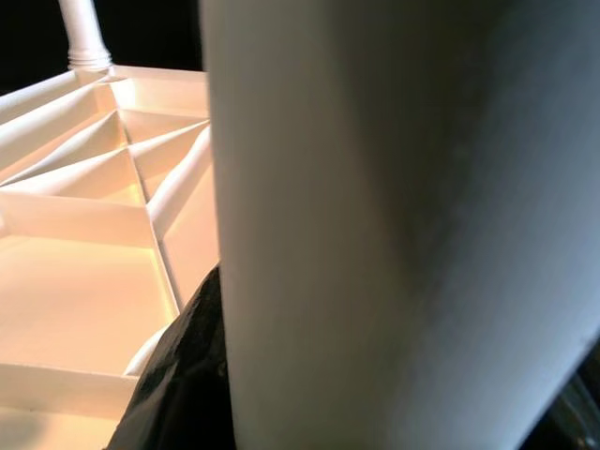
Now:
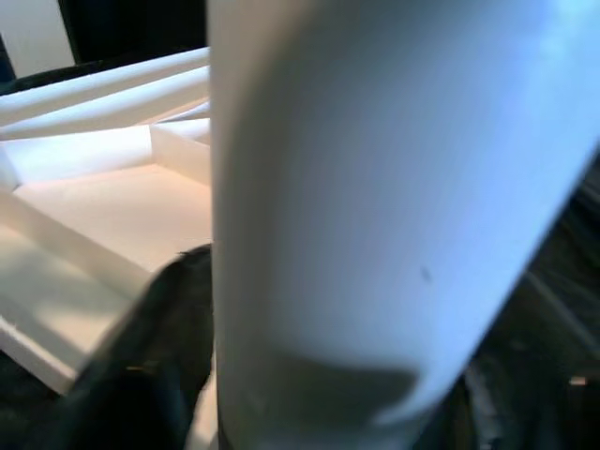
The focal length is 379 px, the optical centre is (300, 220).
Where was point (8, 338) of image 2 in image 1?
out of view
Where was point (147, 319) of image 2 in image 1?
on the gripper
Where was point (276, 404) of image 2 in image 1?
out of view
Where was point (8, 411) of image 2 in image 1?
out of view
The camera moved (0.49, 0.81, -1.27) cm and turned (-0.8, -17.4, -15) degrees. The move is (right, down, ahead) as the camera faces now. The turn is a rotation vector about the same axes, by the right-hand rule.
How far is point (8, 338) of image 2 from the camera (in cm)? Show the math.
Same point in image 1: out of view, so can't triangulate
Estimated depth ~ 15.1 cm
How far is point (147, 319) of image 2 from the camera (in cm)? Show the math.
Same point in image 1: it moves with the camera, so can't triangulate
Estimated depth ~ 6.4 cm
